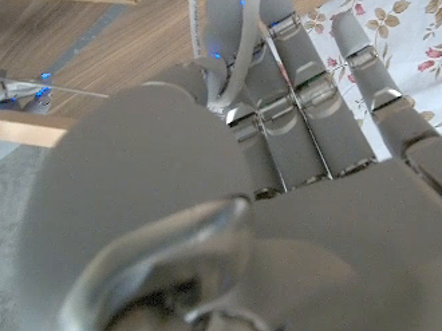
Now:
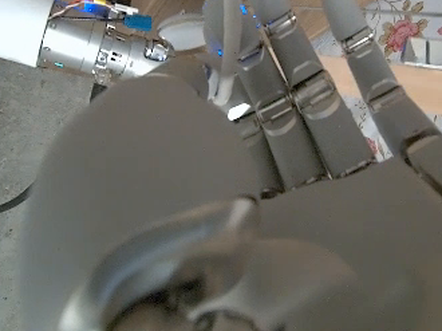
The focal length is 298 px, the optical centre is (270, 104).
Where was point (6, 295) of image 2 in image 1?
out of view
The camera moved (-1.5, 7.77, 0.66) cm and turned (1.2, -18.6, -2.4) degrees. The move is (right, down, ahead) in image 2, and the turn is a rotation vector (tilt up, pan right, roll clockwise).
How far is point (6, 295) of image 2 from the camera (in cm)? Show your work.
In image 1: out of view, so can't triangulate
Depth by eye ≈ 56.9 cm
